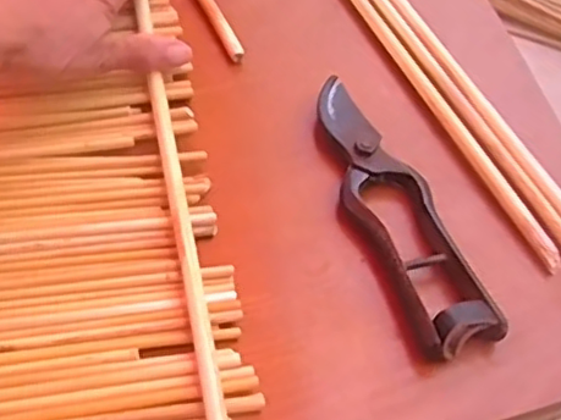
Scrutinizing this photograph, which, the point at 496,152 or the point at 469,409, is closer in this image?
the point at 469,409

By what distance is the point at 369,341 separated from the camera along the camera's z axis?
374mm

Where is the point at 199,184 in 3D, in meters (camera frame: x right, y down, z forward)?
(-0.047, -0.015, 0.419)

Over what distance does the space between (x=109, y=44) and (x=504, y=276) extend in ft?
0.86

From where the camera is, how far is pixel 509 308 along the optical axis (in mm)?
387

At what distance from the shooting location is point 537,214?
1.375 feet

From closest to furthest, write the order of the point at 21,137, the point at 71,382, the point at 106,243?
1. the point at 71,382
2. the point at 106,243
3. the point at 21,137

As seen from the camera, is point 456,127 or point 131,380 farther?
point 456,127

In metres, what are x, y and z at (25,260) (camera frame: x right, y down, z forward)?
(-0.136, 0.027, 0.379)

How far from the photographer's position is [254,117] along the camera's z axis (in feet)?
1.52

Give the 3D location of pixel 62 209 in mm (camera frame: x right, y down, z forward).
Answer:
(-122, 0, 401)

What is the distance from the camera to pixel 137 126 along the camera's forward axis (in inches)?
17.28

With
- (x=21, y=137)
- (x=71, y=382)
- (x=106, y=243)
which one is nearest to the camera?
(x=71, y=382)

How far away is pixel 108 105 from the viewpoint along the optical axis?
447 mm

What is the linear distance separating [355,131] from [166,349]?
0.574ft

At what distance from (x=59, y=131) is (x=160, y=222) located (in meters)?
0.10

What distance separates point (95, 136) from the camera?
432 millimetres

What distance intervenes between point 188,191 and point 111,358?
0.360ft

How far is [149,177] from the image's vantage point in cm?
41.8

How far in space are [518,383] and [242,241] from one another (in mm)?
161

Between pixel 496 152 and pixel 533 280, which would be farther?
pixel 496 152

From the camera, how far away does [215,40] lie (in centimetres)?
49.6

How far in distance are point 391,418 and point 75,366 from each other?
0.15 m
